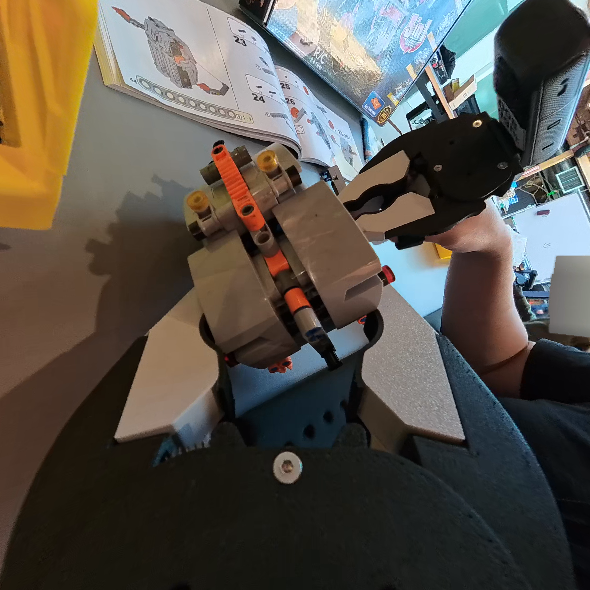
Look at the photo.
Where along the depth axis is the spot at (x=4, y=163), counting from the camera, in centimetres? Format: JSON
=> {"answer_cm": 7.2}
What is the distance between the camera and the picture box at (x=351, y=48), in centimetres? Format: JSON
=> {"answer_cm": 33.6}
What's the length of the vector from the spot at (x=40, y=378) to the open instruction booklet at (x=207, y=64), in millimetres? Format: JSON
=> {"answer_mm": 255}
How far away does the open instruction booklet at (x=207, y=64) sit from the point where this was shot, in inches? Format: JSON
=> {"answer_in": 8.2}
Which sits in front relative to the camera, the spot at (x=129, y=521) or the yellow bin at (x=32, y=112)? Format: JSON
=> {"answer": "spot at (x=129, y=521)"}
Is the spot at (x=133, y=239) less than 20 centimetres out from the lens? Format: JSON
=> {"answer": true}
